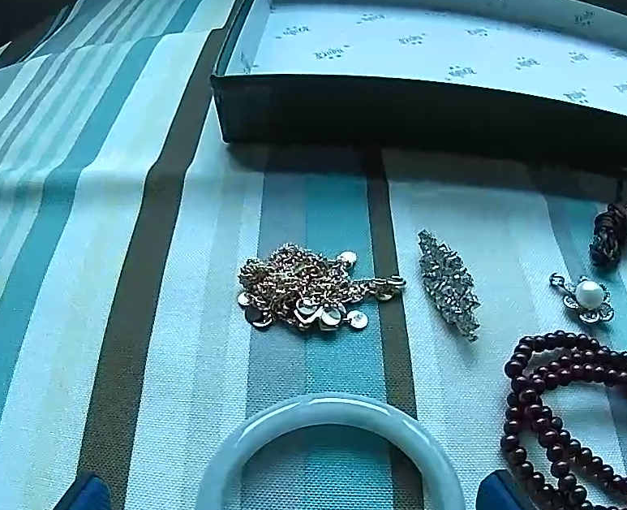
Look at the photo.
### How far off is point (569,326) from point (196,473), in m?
My estimate is 0.131 m.

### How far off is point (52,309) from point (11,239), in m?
My estimate is 0.052 m.

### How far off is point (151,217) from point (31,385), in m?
My estimate is 0.080 m.

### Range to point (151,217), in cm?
The depth is 19.1 cm.

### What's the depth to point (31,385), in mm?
The camera is 141 mm from point (31,385).

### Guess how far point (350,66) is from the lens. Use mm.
272 mm or so.

